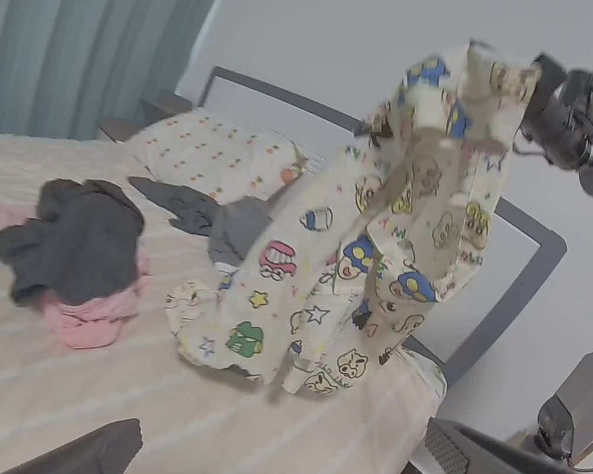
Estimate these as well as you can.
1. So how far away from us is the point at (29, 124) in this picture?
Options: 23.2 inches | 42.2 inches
42.2 inches
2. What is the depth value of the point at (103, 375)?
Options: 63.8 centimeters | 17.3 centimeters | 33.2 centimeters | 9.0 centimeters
33.2 centimeters
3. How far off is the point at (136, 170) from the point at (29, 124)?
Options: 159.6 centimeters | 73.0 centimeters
73.0 centimeters
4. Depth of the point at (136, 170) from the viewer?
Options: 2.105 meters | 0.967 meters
0.967 meters
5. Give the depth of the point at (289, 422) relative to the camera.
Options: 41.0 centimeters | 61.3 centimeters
41.0 centimeters
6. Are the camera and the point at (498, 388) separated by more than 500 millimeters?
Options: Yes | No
Yes
